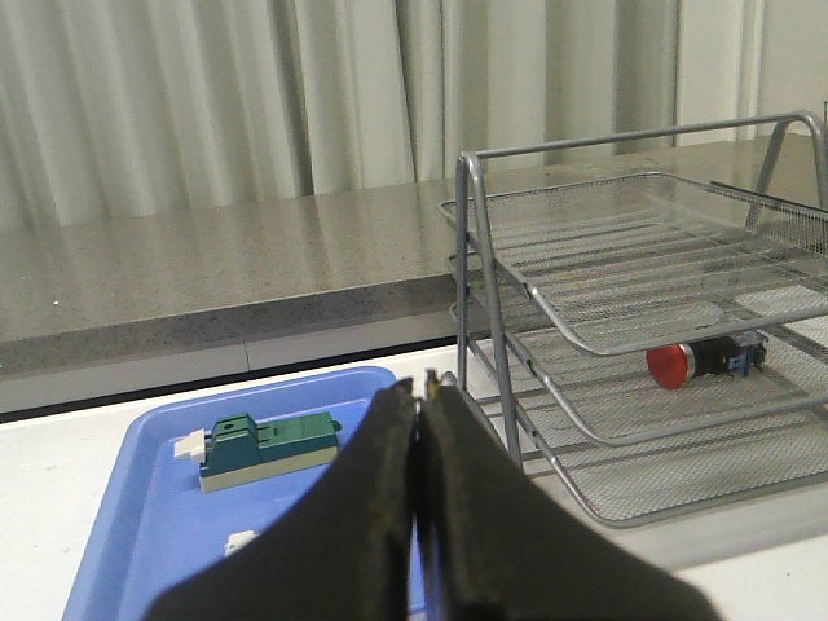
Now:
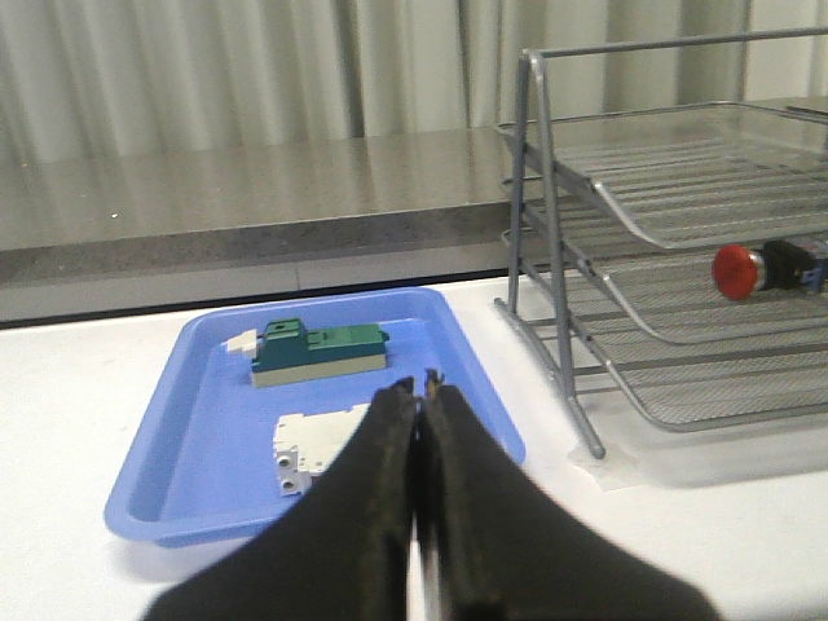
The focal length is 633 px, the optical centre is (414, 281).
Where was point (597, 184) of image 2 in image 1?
[533, 290]
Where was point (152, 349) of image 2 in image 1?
[97, 449]
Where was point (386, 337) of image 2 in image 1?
[337, 426]
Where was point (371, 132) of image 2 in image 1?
[320, 189]
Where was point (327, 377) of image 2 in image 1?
[280, 473]
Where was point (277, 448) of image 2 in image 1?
hidden
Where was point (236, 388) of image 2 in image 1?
[184, 494]
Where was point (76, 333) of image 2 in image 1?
[18, 432]
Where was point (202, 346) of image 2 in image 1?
[150, 444]
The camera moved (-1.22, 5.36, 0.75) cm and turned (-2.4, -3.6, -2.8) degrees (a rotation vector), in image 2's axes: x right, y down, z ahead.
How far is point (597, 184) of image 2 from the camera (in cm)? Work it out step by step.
Match in image 1: (533, 290)
Lens distortion: small
Corrected for the turn = (533, 290) rotated by (2.4, 3.6, 2.8) degrees = (575, 270)
Parallax in y = 270 - 184 = 86 px
Pixels from centre = 270 - 281 = -11 px
Depth = (focal length * move down - pixels from centre * move ahead) / parallax = (633 * 5.36 - (-11) * 0.75) / 86 = (3392.88 - (-8.25)) / 86 = 3401.13 / 86 = 39.5 cm
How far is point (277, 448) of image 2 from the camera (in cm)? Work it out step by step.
Match in image 1: hidden, so can't triangulate
Depth ≈ 40.8 cm
